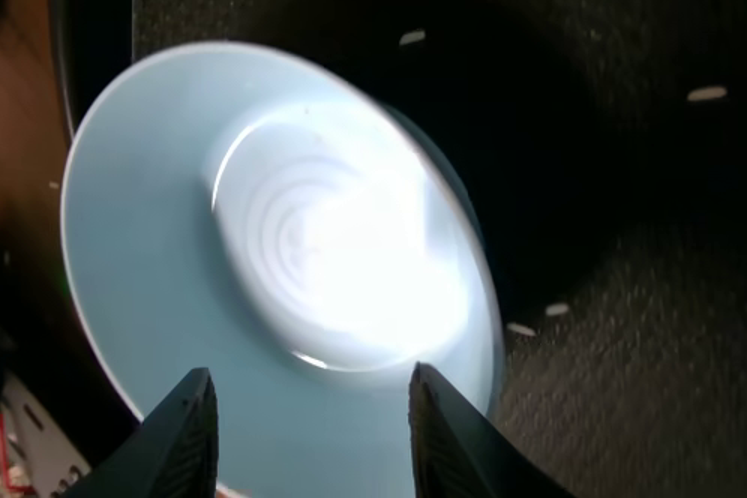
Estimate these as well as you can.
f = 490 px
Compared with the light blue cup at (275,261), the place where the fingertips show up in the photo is lower.
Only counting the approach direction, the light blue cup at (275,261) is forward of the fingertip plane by 7.2 cm.
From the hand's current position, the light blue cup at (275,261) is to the left.
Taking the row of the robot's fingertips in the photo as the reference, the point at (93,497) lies below it.
